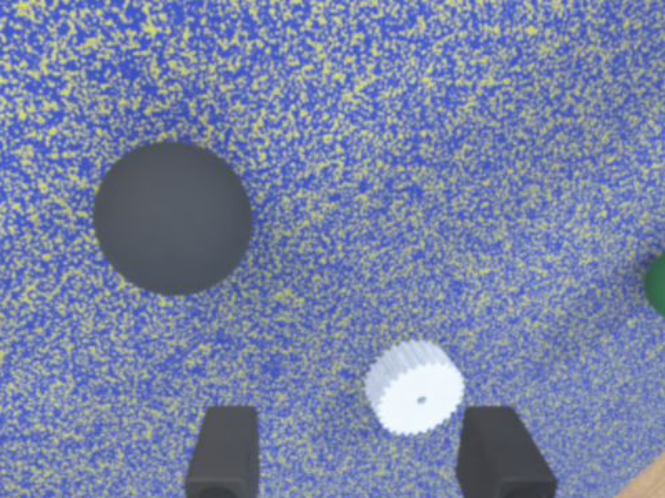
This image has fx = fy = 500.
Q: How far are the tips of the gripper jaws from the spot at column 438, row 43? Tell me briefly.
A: About 175 millimetres.
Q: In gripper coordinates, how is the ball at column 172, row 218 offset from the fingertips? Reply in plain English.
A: To get to the ball at column 172, row 218: 54 millimetres to the left, 27 millimetres up and 73 millimetres forward.
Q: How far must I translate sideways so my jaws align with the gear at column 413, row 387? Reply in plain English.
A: For the gear at column 413, row 387: 45 millimetres to the right.
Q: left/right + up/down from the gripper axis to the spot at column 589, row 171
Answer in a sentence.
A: Move 134 millimetres to the right and 23 millimetres up to align with the spot at column 589, row 171.
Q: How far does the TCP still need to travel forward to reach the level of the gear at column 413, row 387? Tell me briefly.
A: 144 millimetres along the approach axis.
